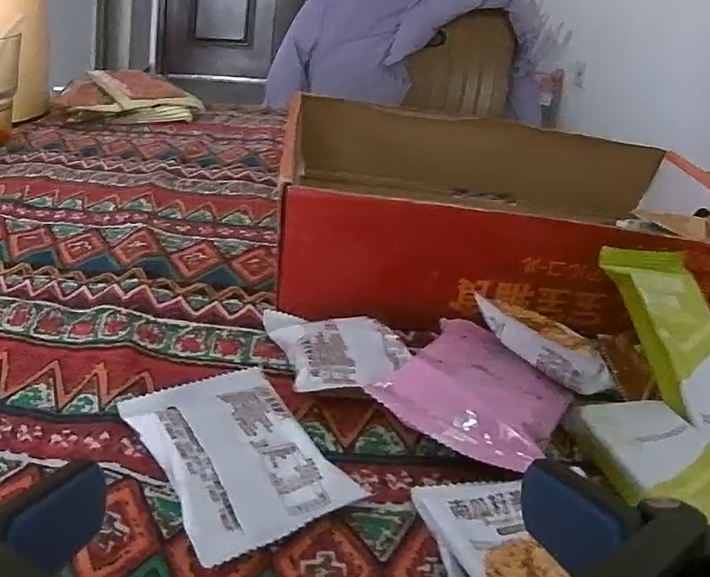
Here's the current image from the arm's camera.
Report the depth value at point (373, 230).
roughly 30 centimeters
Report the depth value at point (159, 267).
roughly 35 centimeters
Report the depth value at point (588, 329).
roughly 34 centimeters
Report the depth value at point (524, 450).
roughly 22 centimeters
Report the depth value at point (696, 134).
roughly 134 centimeters
